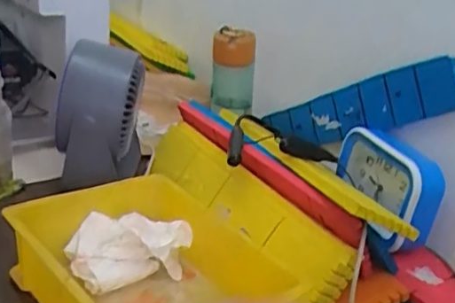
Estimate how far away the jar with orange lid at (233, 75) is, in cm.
82.8
